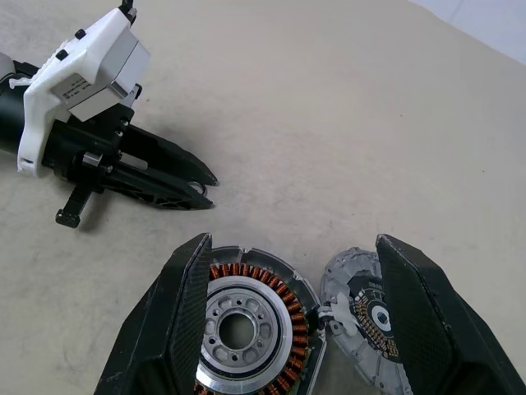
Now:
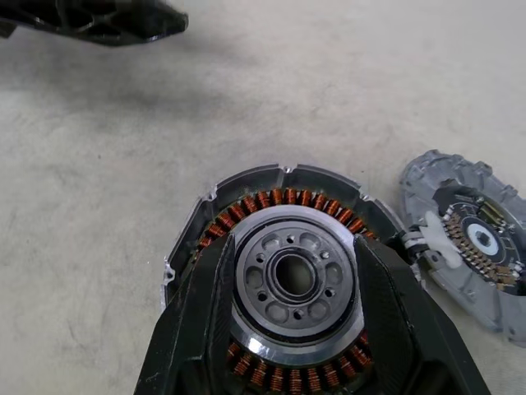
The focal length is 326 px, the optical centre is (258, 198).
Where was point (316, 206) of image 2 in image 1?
[262, 280]
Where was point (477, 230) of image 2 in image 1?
[379, 311]
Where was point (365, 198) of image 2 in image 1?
[297, 278]
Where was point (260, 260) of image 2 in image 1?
[215, 314]
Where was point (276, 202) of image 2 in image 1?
[233, 273]
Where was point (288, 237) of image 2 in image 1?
[238, 300]
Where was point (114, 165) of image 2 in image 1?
[117, 228]
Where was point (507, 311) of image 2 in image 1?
[383, 372]
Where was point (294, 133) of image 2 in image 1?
[258, 219]
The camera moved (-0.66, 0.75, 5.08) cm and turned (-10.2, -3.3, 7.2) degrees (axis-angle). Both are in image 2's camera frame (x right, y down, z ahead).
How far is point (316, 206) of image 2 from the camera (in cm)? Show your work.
Match in image 1: (262, 280)
Lens distortion: small
Corrected for the turn = (262, 280) rotated by (10.2, 3.3, -7.2) degrees = (287, 218)
Parallax in x = 287 - 316 = -29 px
Pixels from centre = 287 - 258 = 29 px
Depth = (focal length * move right - pixels from centre * move ahead) / parallax = (326 * (-0.66) - 29 * 5.08) / (-29) = (-215.16 - 147.32) / (-29) = -362.48 / (-29) = 12.5 cm
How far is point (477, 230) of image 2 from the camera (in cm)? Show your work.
Match in image 1: (379, 311)
Lens distortion: small
Corrected for the turn = (379, 311) rotated by (10.2, 3.3, -7.2) degrees = (405, 235)
Parallax in x = 405 - 477 = -72 px
Pixels from centre = 405 - 258 = 147 px
Depth = (focal length * move right - pixels from centre * move ahead) / parallax = (326 * (-0.66) - 147 * 5.08) / (-72) = (-215.16 - 746.76) / (-72) = -961.92 / (-72) = 13.4 cm
